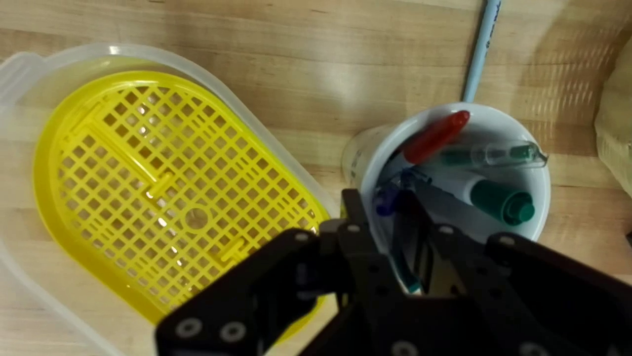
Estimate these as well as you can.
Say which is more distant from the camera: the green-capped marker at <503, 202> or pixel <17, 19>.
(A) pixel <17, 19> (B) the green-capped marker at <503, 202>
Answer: A
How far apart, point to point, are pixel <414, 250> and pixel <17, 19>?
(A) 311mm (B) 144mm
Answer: A
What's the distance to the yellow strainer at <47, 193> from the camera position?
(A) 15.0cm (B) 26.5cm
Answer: B
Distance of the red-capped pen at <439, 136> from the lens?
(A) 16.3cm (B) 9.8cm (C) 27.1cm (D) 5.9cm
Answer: A
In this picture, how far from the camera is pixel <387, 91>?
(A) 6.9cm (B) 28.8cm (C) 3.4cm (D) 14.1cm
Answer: B
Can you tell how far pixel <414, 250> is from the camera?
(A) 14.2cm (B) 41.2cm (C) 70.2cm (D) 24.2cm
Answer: A
